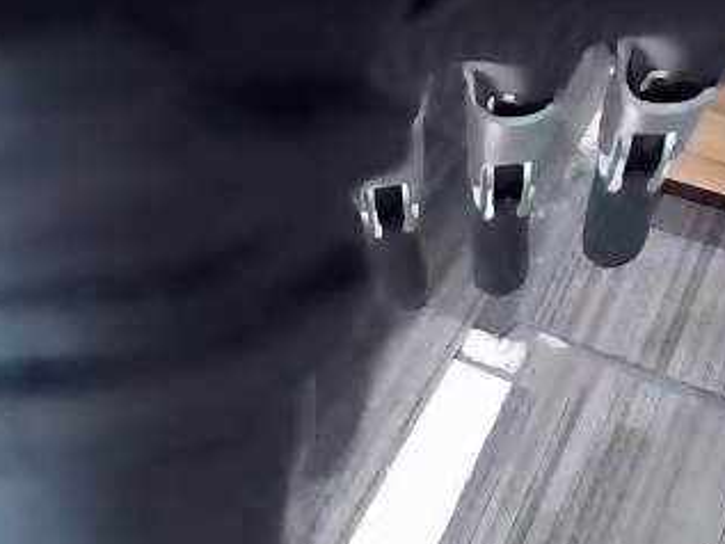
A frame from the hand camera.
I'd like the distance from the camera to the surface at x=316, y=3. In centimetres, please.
It's about 6.7 cm away.
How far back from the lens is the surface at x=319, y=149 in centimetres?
Roughly 7.4 cm from the viewpoint.
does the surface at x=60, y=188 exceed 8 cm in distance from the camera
No
